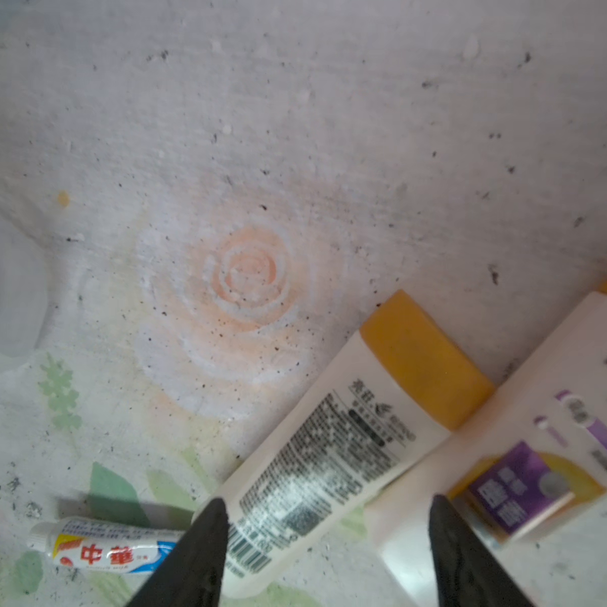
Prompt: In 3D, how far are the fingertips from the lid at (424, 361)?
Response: 4.8 centimetres

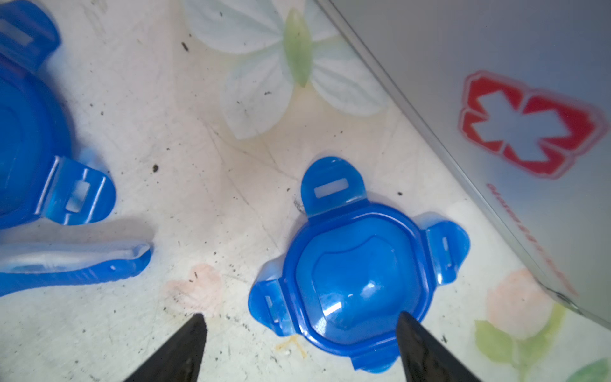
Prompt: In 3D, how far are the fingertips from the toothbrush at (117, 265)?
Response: 10.0 centimetres

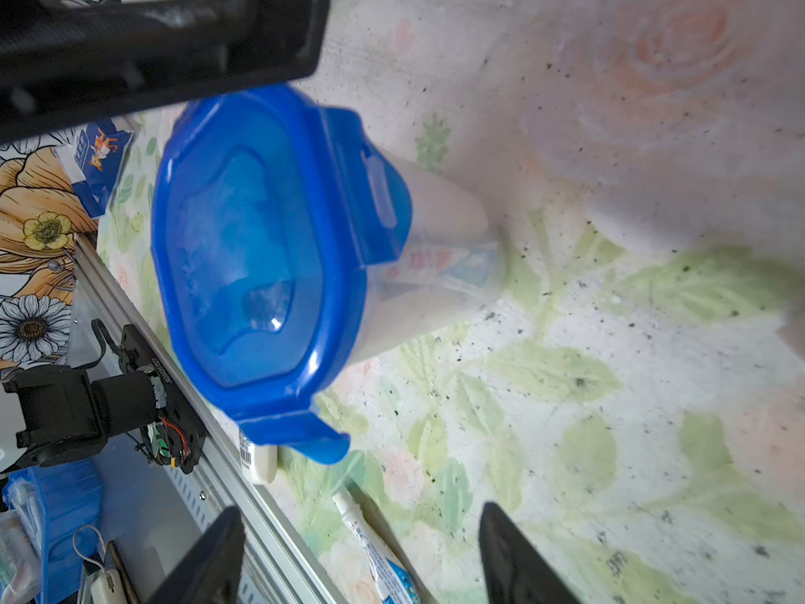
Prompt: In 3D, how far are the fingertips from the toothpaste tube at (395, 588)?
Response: 19.9 centimetres

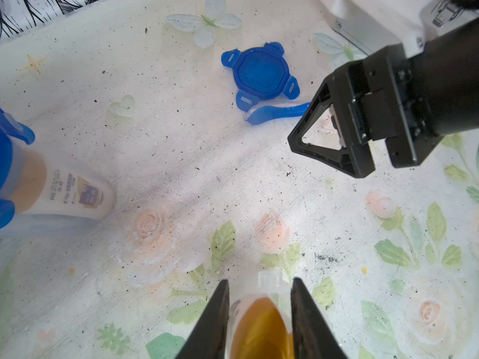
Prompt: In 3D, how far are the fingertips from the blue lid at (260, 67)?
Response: 31.3 centimetres

